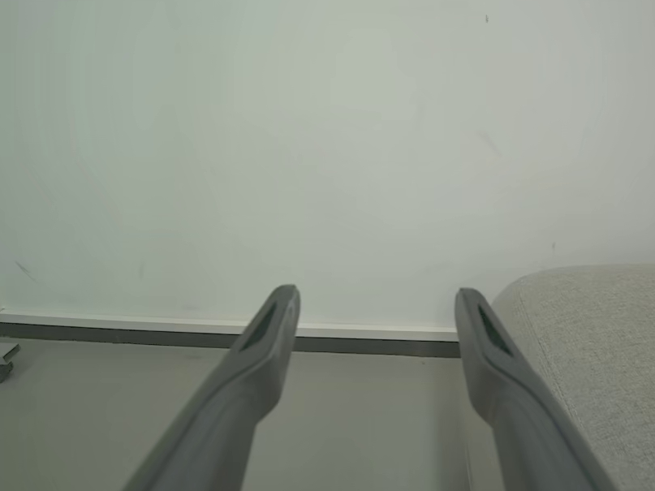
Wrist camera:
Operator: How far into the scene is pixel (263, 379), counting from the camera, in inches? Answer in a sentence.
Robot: Pixel (263, 379) lies at roughly 3.3in from the camera.
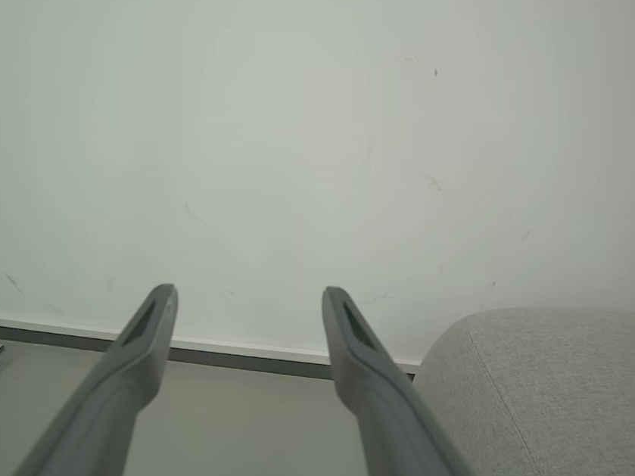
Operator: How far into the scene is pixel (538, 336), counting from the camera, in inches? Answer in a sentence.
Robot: Pixel (538, 336) lies at roughly 15.7in from the camera.
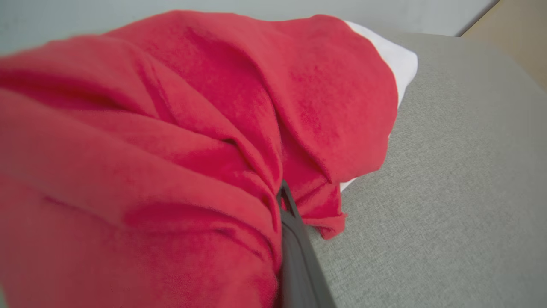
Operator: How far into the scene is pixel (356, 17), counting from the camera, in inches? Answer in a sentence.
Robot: Pixel (356, 17) lies at roughly 18.5in from the camera.
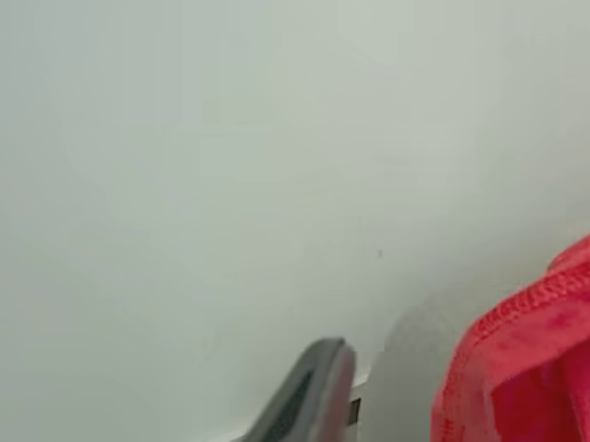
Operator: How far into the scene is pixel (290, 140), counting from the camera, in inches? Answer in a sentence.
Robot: Pixel (290, 140) lies at roughly 28.9in from the camera.
